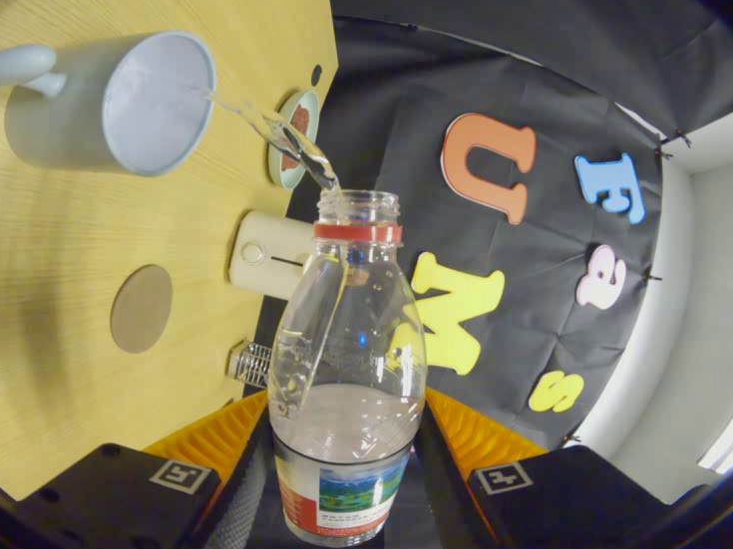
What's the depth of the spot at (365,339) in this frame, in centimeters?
10.1
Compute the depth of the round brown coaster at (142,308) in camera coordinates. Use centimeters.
25.8
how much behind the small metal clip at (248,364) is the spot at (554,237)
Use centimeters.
35.2
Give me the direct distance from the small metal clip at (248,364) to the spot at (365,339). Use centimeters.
52.8
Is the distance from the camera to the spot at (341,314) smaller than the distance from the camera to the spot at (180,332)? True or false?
True.
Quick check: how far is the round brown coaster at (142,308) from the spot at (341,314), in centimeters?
25.9
